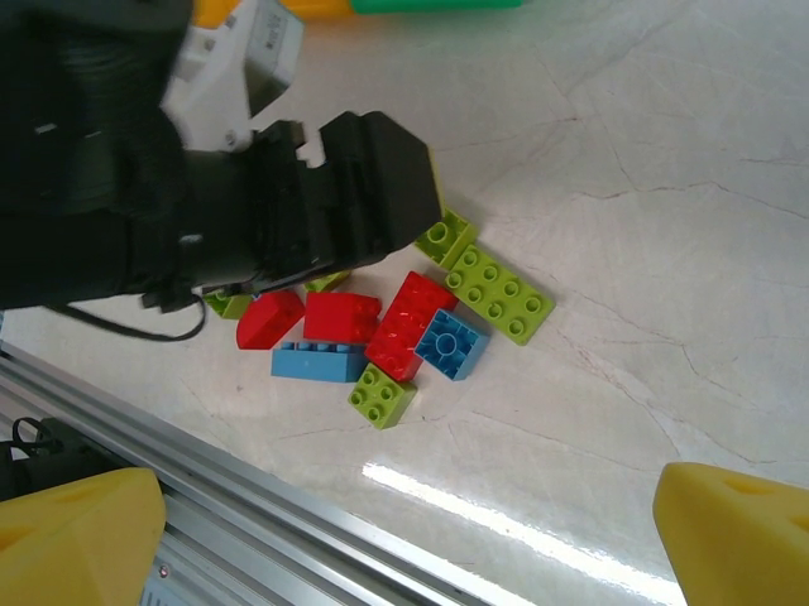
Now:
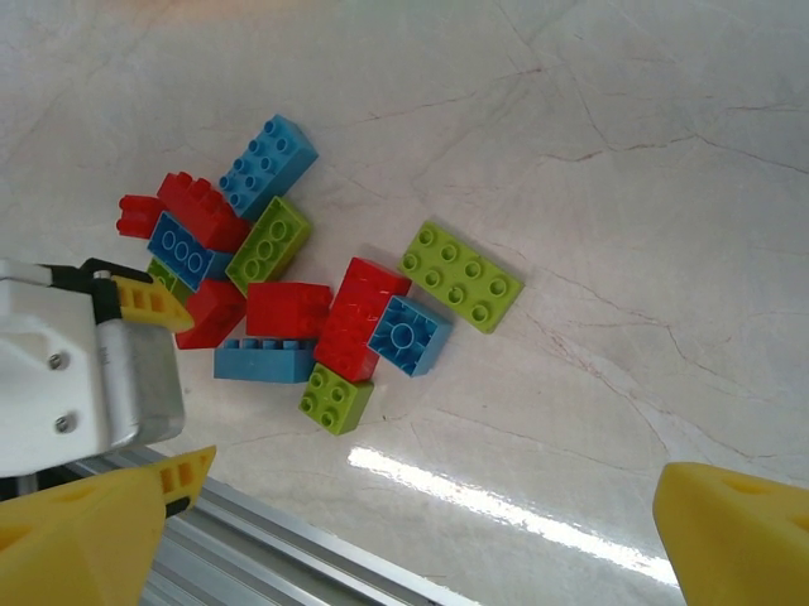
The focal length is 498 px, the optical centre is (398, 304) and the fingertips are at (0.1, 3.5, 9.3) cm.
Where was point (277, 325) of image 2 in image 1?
[331, 330]
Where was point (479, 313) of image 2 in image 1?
[515, 327]
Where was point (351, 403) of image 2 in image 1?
[397, 402]
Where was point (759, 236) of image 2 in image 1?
[764, 270]
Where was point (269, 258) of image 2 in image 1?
[329, 272]
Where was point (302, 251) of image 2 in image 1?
[359, 269]
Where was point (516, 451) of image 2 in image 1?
[543, 451]
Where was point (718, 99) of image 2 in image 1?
[731, 151]
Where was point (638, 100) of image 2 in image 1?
[662, 149]
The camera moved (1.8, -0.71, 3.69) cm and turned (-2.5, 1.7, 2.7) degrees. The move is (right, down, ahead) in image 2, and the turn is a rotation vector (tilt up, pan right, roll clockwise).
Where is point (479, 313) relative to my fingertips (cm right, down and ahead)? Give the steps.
Same point in image 1: (515, 327)
Lens distortion: small
With the camera's turn undone = (515, 327) rotated by (2.5, -1.7, -2.7) degrees = (500, 300)
Parallax in x = 500 − 479 = 21 px
Pixels from centre = 500 − 398 = 102 px
Depth = (focal length × move right − pixels from centre × move ahead) / parallax = (498 × 1.8 − 102 × 3.69) / 21 = (896.4 − 376.38) / 21 = 520.02 / 21 = 24.8 cm
Right of the camera = (x − centre x) × depth / focal length = (479 − 398) × 24.8 / 498 = 4.0 cm
Down from the camera = (y − centre y) × depth / focal length = (313 − 304) × 24.8 / 498 = 0.4 cm
Offset = (right, down, depth) − fingertips = (4.0, 0.4, 24.8) − (0.1, 3.5, 9.3) = (3.9, -3.1, 15.5) cm
Is that point where the fingertips would close? no
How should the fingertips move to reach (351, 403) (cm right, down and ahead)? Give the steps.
Same point in image 1: (397, 402)
Lens distortion: small
With the camera's turn undone = (397, 402) rotated by (2.5, -1.7, -2.7) degrees = (386, 380)
Parallax in x = 386 − 351 = 35 px
Pixels from centre = 386 − 398 = -12 px
Depth = (focal length × move right − pixels from centre × move ahead) / parallax = (498 × 1.8 − (-12) × 3.69) / 35 = (896.4 − (-44.28)) / 35 = 940.68 / 35 = 26.9 cm
Right of the camera = (x − centre x) × depth / focal length = (351 − 398) × 26.9 / 498 = -2.5 cm
Down from the camera = (y − centre y) × depth / focal length = (403 − 304) × 26.9 / 498 = 5.3 cm
Offset = (right, down, depth) − fingertips = (-2.5, 5.3, 26.9) − (0.1, 3.5, 9.3) = (-2.6, 1.8, 17.6) cm
Is that point where the fingertips would close? no
